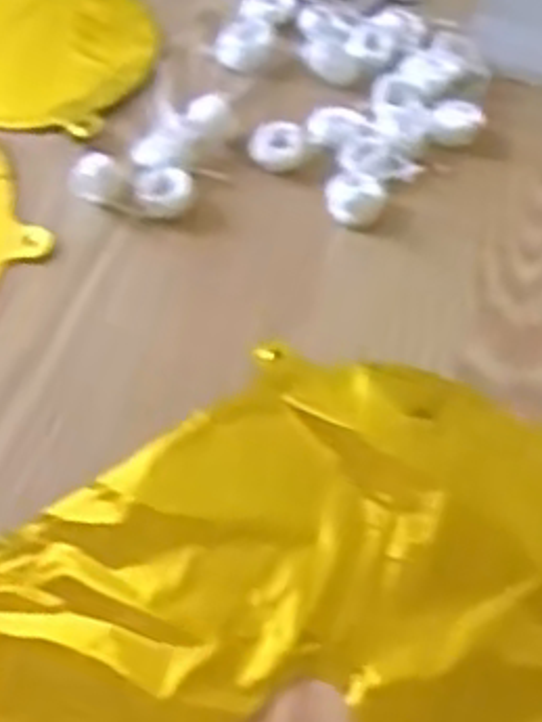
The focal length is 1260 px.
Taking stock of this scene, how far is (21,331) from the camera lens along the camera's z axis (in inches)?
18.52

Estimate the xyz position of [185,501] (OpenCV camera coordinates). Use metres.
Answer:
(-0.030, 0.048, 0.433)

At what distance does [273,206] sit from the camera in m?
0.517

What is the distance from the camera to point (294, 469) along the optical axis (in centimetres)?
44.4

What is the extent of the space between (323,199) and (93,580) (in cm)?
19.0

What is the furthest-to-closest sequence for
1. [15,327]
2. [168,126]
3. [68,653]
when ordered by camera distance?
[168,126]
[15,327]
[68,653]

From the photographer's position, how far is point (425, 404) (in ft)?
1.506

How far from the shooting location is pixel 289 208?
518mm

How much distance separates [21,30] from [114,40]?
43mm

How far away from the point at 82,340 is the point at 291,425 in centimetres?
8.6

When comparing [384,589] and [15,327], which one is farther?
[15,327]

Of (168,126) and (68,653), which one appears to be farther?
(168,126)

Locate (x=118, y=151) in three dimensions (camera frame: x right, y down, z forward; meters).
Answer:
(-0.064, -0.087, 0.523)

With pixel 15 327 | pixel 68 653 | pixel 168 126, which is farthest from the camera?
pixel 168 126

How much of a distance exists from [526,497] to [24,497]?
174 millimetres

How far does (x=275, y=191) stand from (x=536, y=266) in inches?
4.28

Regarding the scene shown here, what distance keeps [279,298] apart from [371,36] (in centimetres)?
15.2

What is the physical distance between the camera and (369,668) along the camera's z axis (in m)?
0.404

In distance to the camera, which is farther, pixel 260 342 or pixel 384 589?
pixel 260 342

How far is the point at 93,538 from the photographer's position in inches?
16.60

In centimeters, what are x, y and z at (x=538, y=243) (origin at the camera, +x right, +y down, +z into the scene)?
(10.7, -4.7, 52.0)

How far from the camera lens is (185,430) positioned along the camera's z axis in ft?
1.476

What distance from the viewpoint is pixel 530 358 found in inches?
19.19
